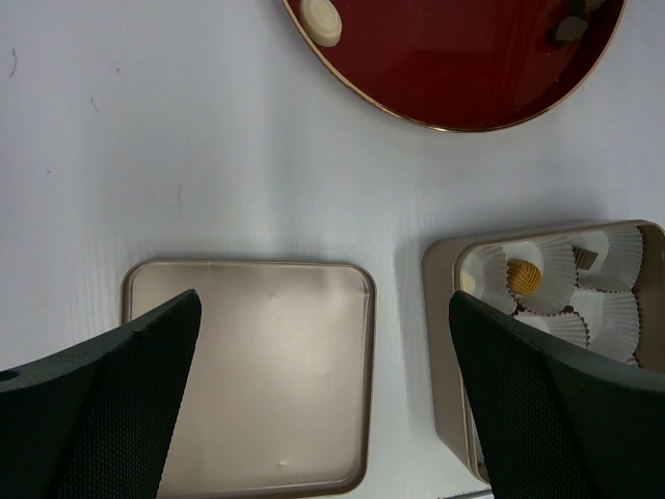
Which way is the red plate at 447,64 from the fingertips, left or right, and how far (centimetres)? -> About 9.7 centimetres right.
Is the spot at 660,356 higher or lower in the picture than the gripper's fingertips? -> The spot at 660,356 is lower in the picture.
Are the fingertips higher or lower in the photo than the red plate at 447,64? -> The fingertips are lower in the photo.
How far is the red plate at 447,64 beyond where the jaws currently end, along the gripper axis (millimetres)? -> Something like 241 millimetres.
